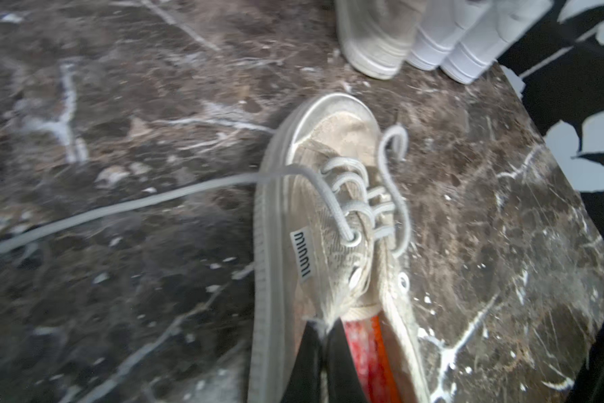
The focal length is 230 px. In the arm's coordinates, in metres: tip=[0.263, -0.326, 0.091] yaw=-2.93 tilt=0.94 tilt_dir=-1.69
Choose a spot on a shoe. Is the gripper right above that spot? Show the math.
Shoe: at (377, 24)
Where the gripper would land: (275, 315)
Gap right in the image ≈ 0.074 m
Gap up in the image ≈ 0.253 m
Image right, in the arm's axes = (cos(yaw), sin(yaw)) = (cos(-2.93), sin(-2.93)) = (-0.978, -0.210)
Image up, in the arm's axes = (-sin(yaw), cos(yaw)) = (0.210, -0.978)
Move = gap right × image right + gap up × image up = 0.074 × (-0.978, -0.210) + 0.253 × (0.210, -0.978) = (-0.019, -0.263) m
New position = tip + move = (0.263, -0.326) + (-0.019, -0.263) = (0.244, -0.589) m
Distance to move = √((-0.019)² + (-0.263)²) = 0.264 m
Lined up (within 0.02 m)? 0.264 ≥ 0.02, so no
